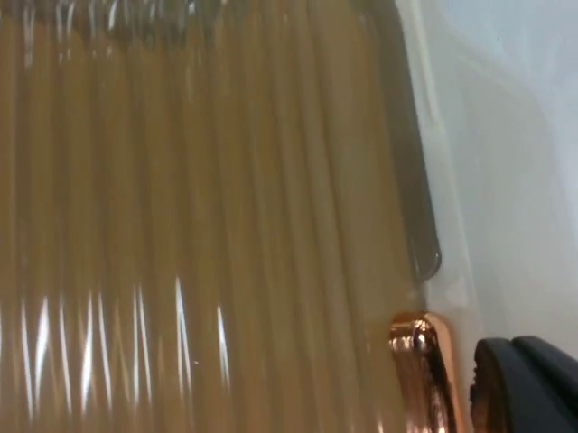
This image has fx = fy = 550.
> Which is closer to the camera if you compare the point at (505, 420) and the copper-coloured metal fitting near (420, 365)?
The point at (505, 420).
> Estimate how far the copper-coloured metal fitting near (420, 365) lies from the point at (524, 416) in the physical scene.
5.3 centimeters.
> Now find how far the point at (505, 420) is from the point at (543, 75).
21.1 centimeters.
